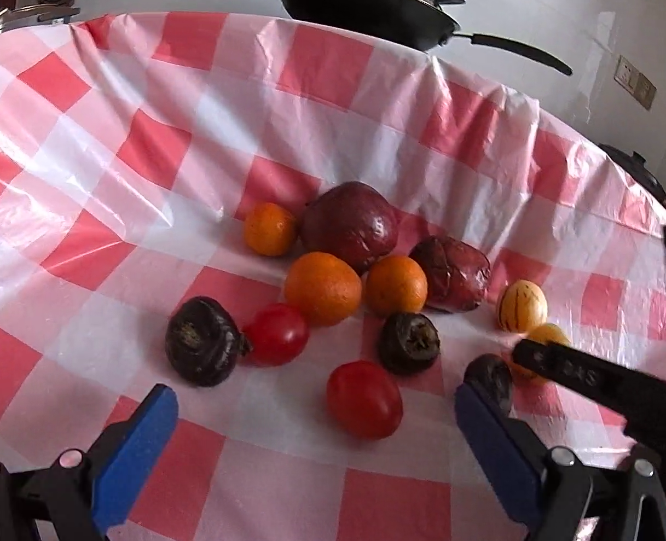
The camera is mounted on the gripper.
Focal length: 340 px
> Straight-line distance, the surface at [590, 385] to the surface at [241, 93], in millimeters? Use a full sentence.
The straight-line distance between the surface at [590, 385] and the surface at [241, 93] is 291 millimetres.
> How far are the surface at [325, 157] and the surface at [460, 269] from each other, in millimeters? Use a full sentence.
The distance from the surface at [325, 157] to the surface at [460, 269] is 128 millimetres.
> what's the gap in depth from the surface at [69, 222] to the surface at [526, 298]
Report lengths in millimeters. Use a full sentence.
The difference in camera distance, the surface at [526, 298] minus the surface at [69, 222], is 53 millimetres.
> the depth at the surface at [241, 93], in millimeters? Use a full sentence.
The surface at [241, 93] lies at roughly 221 millimetres from the camera.
> How far away from the viewer does the surface at [128, 61] sit, in millimeters? Use a full sentence.
The z-distance from the camera to the surface at [128, 61] is 201 millimetres.
> The surface at [460, 269]: how much farther than the surface at [590, 385], in millimeters? Use a full sentence.
In this image, the surface at [460, 269] is behind the surface at [590, 385] by roughly 94 millimetres.
> What is the distance between the camera and the surface at [325, 157], in millimeters? Use a full sentence.
The depth of the surface at [325, 157] is 245 millimetres.
> In the actual world, the surface at [128, 61] is how far from the surface at [69, 222], in millimeters? Use a full sentence.
The surface at [69, 222] lies at a distance from the surface at [128, 61] of about 144 millimetres.
